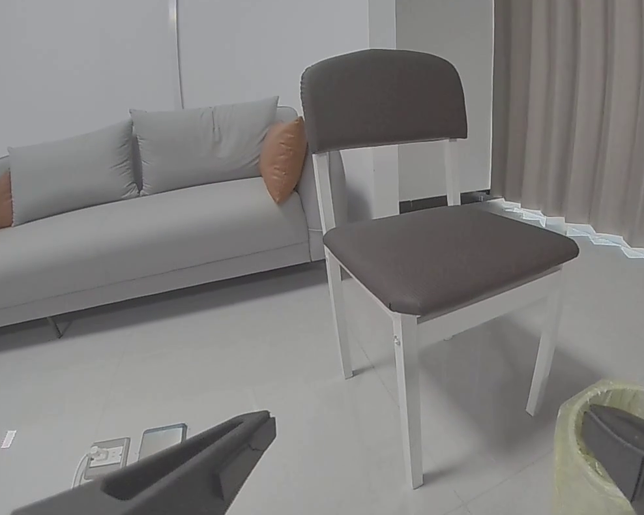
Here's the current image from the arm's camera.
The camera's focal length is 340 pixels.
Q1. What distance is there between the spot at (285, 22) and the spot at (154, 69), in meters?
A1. 0.748 m.

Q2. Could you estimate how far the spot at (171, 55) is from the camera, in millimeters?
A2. 1647 mm.

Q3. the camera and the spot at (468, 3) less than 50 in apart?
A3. Nope.

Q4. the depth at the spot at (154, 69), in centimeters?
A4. 165.8 cm.

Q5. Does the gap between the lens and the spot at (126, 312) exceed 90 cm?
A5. Yep.

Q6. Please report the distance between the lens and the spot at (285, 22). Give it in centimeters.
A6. 166.7 cm.

